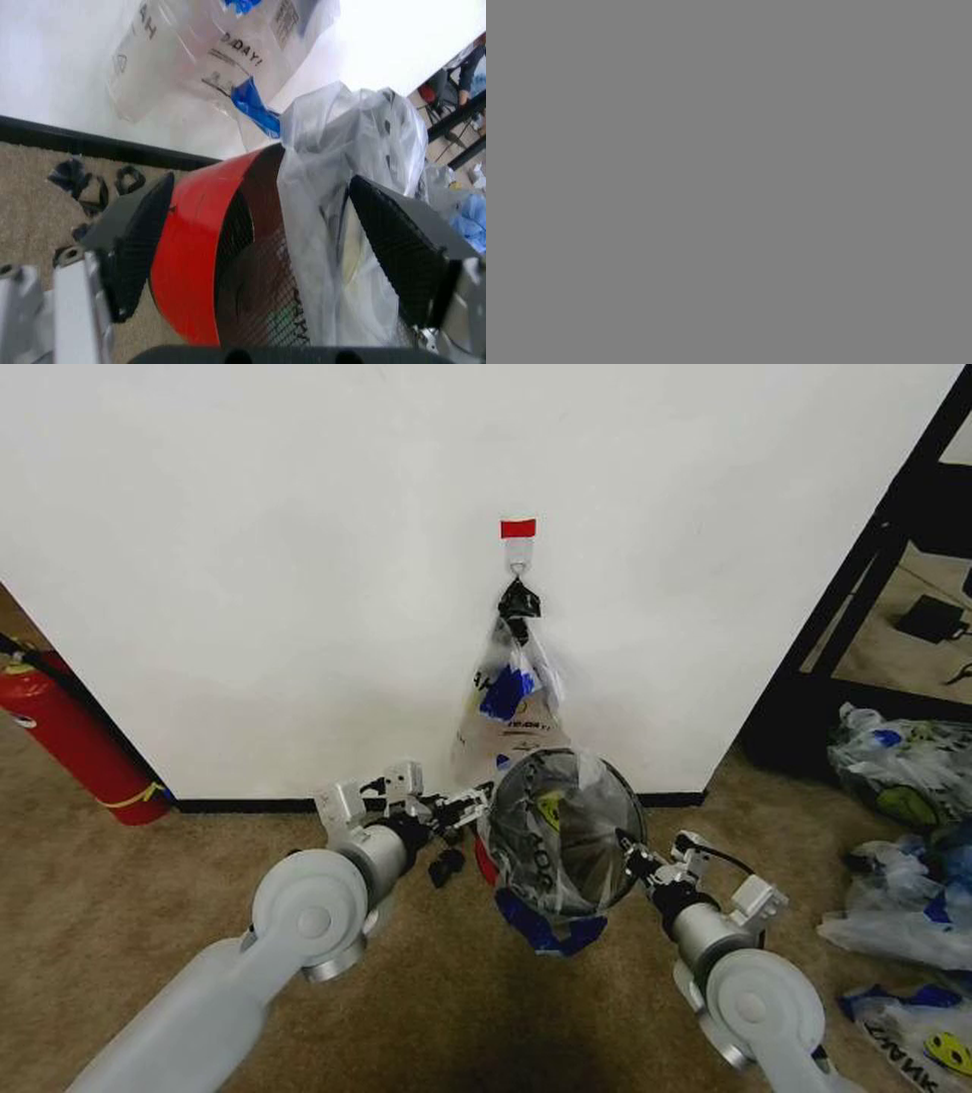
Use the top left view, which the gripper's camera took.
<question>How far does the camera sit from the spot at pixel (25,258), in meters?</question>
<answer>0.388 meters</answer>
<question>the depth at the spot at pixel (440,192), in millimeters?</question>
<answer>1021 millimeters</answer>
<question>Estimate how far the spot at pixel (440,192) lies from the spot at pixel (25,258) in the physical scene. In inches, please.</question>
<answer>52.7 inches</answer>
